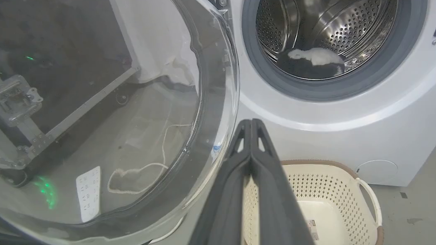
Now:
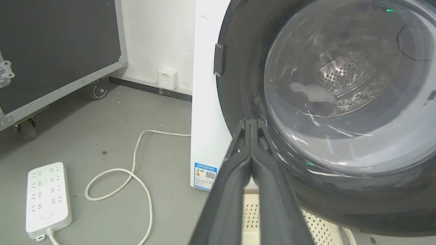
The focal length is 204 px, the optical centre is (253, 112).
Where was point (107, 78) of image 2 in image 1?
[124, 85]
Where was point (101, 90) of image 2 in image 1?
[123, 97]
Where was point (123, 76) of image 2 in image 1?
[139, 80]
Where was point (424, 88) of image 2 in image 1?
[427, 24]
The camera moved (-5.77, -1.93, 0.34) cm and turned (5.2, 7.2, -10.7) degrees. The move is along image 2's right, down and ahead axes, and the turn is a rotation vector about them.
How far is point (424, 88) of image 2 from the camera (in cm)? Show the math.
Same point in image 1: (427, 24)
Lens distortion: too large to triangulate
Depth by eye ≈ 40.6 cm
